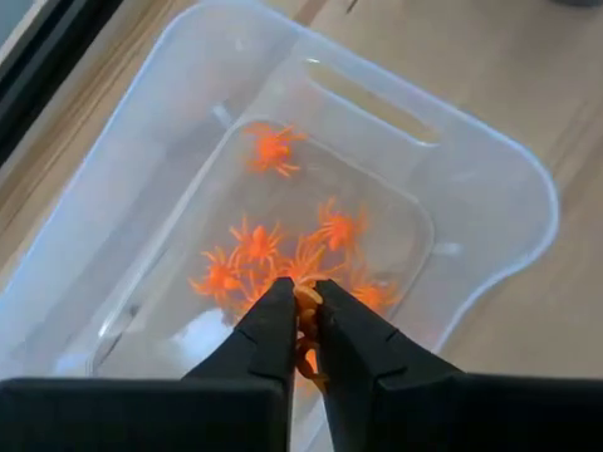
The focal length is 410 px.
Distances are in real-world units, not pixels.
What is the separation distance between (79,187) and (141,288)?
2.59 inches

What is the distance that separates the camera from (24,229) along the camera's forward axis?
8.44 inches

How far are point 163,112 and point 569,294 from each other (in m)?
0.22

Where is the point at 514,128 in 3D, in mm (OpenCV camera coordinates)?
(105, -48, 209)

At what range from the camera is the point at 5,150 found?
0.699 ft

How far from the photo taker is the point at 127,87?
21.8 centimetres

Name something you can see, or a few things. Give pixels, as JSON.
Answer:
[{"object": "clear bin", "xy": [493, 188]}]

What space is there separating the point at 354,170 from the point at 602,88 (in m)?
0.12

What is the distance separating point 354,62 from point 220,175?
3.60 inches

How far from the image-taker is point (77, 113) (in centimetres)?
21.7

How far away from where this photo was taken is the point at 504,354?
0.665ft

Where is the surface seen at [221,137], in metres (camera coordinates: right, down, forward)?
(-0.043, -0.047, 0.214)

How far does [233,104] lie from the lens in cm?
21.5

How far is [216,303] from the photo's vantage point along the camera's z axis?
0.21m

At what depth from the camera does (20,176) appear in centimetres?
21.6
